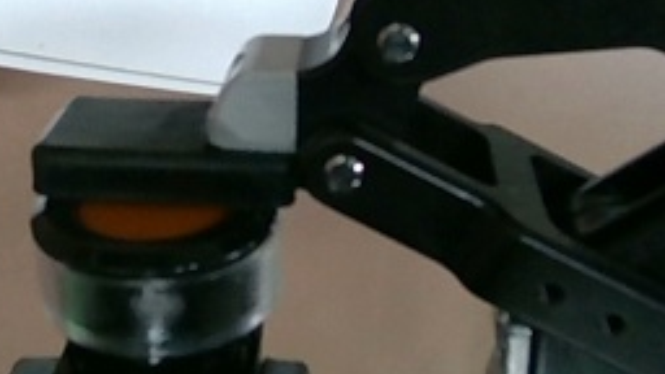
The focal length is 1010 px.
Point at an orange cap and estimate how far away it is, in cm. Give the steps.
Location: (151, 214)
Edge pixels: (78, 220), (216, 225)
Size in pixels = √((216 − 78)² + (225 − 220)²) = 138 px
Physical size ≈ 1.9 cm
Distance from the camera = focal length × physical size / size in pixels = 1010 × 1.9 / 138 = 13.9 cm
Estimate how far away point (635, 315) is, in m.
0.141
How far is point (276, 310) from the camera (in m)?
0.789
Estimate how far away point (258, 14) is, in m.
0.497
